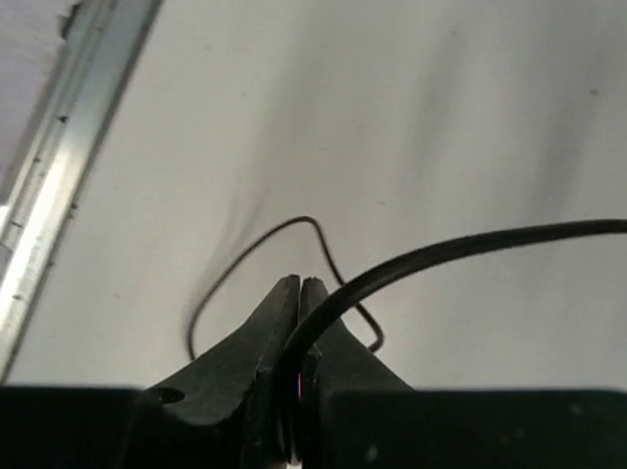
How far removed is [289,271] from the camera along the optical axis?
1.315 ft

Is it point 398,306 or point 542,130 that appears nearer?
point 398,306

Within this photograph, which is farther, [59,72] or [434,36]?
[434,36]

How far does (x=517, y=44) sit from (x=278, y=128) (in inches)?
8.61

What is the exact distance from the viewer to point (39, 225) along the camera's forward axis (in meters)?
0.349

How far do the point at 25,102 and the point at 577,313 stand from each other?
44.7 centimetres

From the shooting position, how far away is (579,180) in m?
0.488

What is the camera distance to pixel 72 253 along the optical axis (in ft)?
1.163

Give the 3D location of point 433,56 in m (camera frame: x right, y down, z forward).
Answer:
(0.092, -0.137, 0.440)

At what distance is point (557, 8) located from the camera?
1.574ft

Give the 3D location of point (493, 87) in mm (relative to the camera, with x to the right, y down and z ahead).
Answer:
(145, -118, 458)

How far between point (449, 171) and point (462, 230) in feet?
0.155

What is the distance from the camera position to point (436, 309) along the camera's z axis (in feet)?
1.444

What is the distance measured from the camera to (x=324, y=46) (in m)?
0.410

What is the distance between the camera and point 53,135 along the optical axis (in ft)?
1.153

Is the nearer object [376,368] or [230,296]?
[376,368]

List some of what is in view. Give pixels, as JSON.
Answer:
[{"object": "cord", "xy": [515, 234]}]

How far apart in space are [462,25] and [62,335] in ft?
1.199
